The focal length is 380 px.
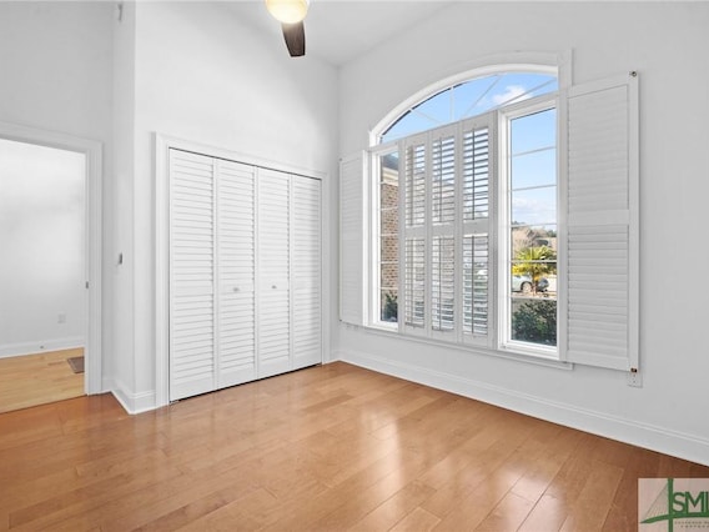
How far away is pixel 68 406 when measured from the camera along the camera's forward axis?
3082 mm

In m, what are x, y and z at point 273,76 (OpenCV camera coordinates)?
(-0.80, -1.88, 3.79)

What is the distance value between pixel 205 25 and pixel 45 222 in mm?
3526

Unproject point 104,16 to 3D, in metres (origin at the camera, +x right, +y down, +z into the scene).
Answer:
(-2.18, -2.17, 3.38)

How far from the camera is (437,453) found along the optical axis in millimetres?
2234

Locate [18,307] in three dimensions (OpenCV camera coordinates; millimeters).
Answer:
(-4098, 510, 4764)

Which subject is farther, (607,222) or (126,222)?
(126,222)

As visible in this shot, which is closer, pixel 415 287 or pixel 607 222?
pixel 607 222

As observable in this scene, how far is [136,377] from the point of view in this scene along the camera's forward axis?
298cm

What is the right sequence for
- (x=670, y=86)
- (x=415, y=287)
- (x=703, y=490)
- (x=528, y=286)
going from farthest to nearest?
(x=415, y=287) → (x=528, y=286) → (x=670, y=86) → (x=703, y=490)

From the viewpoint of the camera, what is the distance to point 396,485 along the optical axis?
1.93 meters

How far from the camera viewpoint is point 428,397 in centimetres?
315

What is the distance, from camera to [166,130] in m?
3.10

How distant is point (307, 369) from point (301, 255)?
1212 mm

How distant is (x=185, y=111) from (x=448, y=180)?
7.51 feet

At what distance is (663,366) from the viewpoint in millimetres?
2221

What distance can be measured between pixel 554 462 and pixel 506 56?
2.85 metres

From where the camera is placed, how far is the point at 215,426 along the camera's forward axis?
2671 millimetres

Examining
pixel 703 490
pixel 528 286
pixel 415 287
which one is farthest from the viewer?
pixel 415 287

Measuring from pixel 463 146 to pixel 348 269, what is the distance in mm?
1783

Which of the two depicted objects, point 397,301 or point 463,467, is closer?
point 463,467

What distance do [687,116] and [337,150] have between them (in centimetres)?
310

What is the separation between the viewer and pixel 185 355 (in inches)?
126
